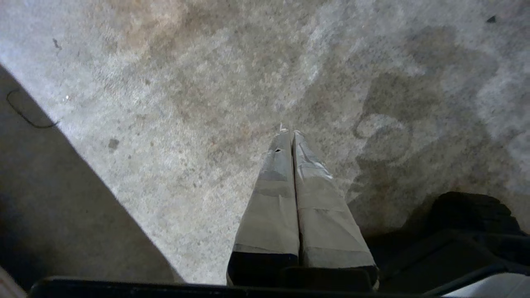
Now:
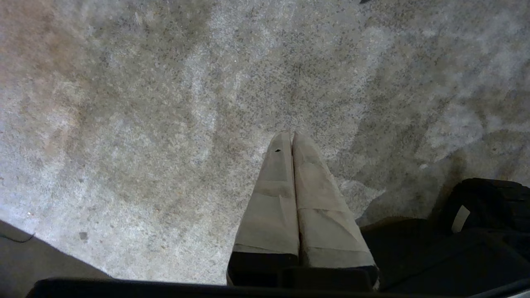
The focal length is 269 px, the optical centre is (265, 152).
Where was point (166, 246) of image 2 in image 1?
[199, 186]
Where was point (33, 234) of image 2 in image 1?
[56, 122]
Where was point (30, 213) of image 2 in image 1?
[68, 98]
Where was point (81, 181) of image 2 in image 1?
[147, 83]
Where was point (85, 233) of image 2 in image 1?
[117, 142]
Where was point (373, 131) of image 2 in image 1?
[447, 138]
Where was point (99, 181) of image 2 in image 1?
[167, 89]
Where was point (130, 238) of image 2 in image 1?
[164, 164]
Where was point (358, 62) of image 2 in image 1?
[461, 71]
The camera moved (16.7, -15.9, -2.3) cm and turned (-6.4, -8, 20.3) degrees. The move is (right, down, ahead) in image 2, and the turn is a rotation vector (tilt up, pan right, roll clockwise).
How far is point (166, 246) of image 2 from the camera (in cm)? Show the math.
In image 1: (199, 186)
Lens distortion: small
Corrected for the turn = (199, 186) rotated by (6.4, 8, -20.3) degrees = (248, 170)
Parallax in x = 248 - 166 = 82 px
Pixels from centre = 248 - 265 = -17 px
Depth = (focal length * move right - pixels from centre * move ahead) / parallax = (269 * 16.7 - (-17) * (-2.3)) / 82 = (4492.3 - 39.1) / 82 = 4453.2 / 82 = 54.3 cm
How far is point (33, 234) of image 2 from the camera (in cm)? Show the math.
In image 1: (56, 122)
Lens distortion: small
Corrected for the turn = (56, 122) rotated by (6.4, 8, -20.3) degrees = (107, 158)
Parallax in y = 158 - 234 = -76 px
Pixels from centre = 158 - 152 = 6 px
Depth = (focal length * move down - pixels from centre * move ahead) / parallax = (269 * (-15.9) - 6 * (-2.3)) / (-76) = (-4277.1 - (-13.8)) / (-76) = -4263.3 / (-76) = 56.1 cm
